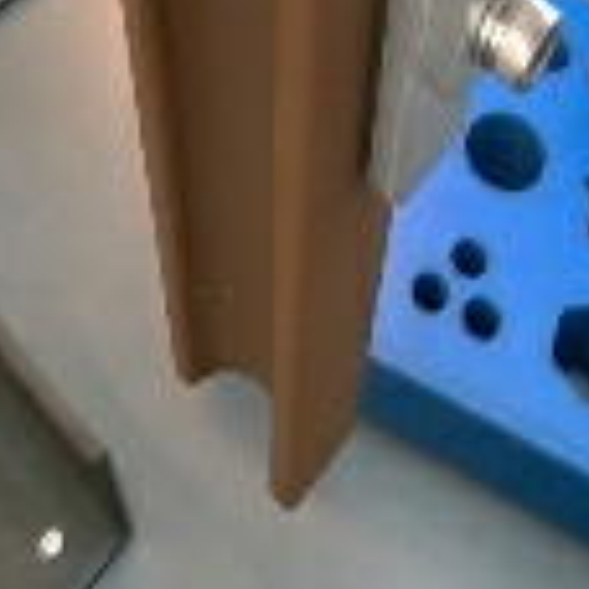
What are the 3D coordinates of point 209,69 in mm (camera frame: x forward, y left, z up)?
(156, 17, 33)

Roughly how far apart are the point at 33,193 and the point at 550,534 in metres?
0.325

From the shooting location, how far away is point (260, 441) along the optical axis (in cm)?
42.5

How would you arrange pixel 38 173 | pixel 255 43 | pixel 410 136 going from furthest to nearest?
1. pixel 38 173
2. pixel 255 43
3. pixel 410 136

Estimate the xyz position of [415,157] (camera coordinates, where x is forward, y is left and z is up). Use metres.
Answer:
(0.128, -0.019, 0.017)

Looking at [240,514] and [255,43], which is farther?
[240,514]

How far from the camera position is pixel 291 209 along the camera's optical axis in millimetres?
135

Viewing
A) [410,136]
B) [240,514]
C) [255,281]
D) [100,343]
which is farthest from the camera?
[100,343]

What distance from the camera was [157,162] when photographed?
0.562ft

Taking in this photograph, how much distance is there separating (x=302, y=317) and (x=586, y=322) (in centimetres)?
29.1

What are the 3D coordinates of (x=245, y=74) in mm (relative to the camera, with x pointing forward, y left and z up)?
(154, 10, 32)

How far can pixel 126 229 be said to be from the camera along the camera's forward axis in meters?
0.479

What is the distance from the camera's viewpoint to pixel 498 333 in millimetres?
395

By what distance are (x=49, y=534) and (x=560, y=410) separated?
244 millimetres

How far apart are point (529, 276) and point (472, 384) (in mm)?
56

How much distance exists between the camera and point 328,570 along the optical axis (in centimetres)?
40.0

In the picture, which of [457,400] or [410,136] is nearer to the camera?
[410,136]

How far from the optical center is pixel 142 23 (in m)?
0.145

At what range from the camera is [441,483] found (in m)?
0.418

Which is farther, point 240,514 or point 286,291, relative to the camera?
point 240,514

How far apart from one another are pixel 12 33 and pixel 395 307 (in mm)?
317

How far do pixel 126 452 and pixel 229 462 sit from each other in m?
0.054

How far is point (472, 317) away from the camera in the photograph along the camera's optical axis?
1.357 ft
